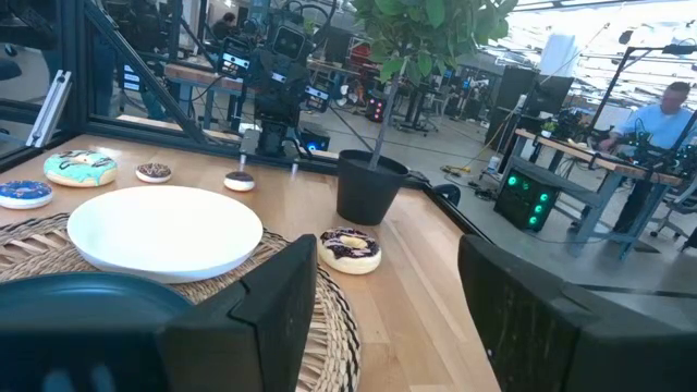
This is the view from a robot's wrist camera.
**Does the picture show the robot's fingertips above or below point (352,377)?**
above

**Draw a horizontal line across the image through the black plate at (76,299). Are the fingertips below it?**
no

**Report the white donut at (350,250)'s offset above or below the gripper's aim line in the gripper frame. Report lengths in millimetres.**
163 millimetres down

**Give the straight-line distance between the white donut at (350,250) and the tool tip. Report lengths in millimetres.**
337 millimetres

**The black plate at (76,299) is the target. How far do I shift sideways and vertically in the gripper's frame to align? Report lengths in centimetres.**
22 centimetres left, then 11 centimetres down

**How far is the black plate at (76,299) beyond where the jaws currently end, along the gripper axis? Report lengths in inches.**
5 inches

